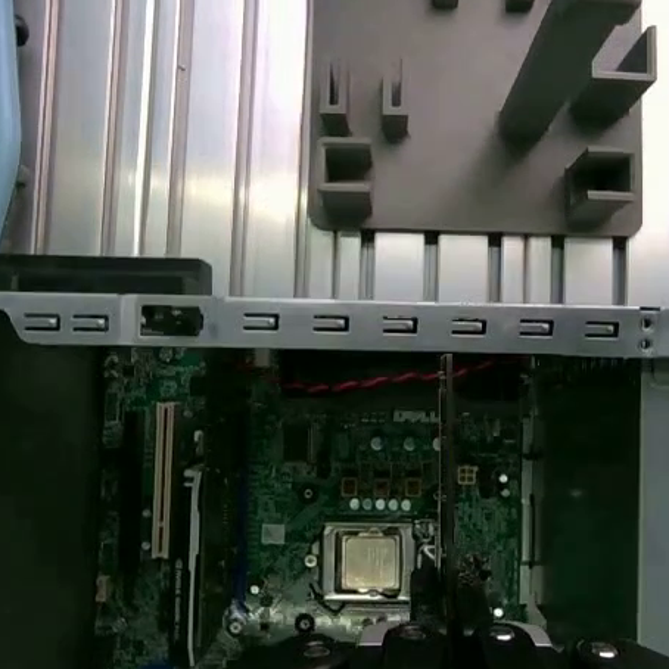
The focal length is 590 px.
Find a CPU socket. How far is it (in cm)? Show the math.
Pixel: (367, 556)
Edge pixels: (321, 562), (413, 562)
Apparent span = 413 - 321 = 92 px
True span: about 5.2 cm
Depth = focal length * true span / apparent span = 590 * 5.2 / 92 = 33.3 cm
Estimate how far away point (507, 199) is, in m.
0.359
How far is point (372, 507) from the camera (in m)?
0.340
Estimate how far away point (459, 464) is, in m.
0.341
